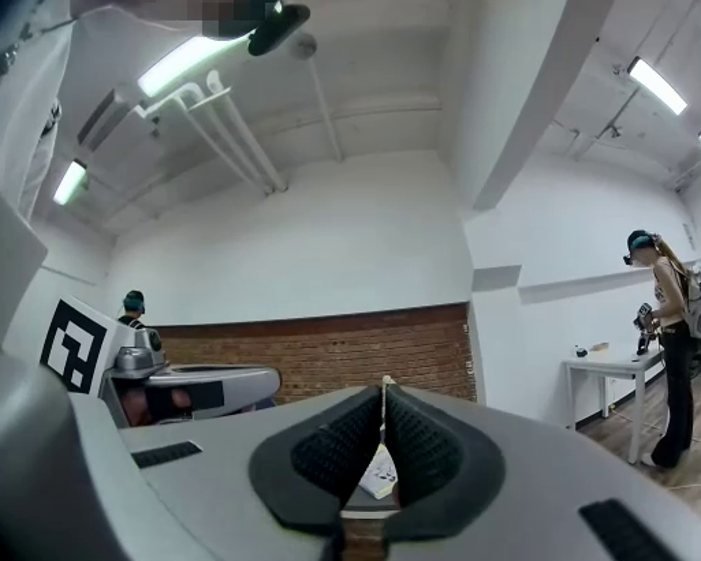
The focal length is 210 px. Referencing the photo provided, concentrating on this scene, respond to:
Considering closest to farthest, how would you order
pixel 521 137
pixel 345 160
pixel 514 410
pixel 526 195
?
pixel 521 137
pixel 514 410
pixel 526 195
pixel 345 160

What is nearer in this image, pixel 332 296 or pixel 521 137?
pixel 521 137

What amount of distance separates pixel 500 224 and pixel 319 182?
203.4 cm

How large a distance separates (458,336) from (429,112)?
7.848 feet

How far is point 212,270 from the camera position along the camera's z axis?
2.318m

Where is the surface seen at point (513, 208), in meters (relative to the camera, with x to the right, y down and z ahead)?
(1.715, -0.794, 1.739)

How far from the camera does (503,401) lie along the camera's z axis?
130.7 cm

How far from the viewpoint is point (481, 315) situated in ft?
5.096

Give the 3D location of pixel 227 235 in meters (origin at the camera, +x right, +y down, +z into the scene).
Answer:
(-1.542, -0.556, 2.415)

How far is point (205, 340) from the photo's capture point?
2277 mm

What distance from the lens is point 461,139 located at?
150.4 cm

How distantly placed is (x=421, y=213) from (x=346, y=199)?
0.829 meters

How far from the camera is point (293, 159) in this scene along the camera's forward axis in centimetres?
239.1

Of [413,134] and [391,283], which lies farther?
[413,134]

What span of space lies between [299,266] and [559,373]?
2.903 metres

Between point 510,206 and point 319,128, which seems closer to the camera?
point 510,206

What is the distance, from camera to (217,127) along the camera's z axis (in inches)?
61.06

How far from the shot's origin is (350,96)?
1.723 metres

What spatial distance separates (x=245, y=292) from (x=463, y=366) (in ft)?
7.619

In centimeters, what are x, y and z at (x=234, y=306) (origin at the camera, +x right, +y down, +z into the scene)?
(-126.0, 27.5, 212.5)

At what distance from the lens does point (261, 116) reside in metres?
1.880

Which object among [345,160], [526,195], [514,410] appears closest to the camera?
[514,410]

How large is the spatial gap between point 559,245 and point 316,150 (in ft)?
9.908
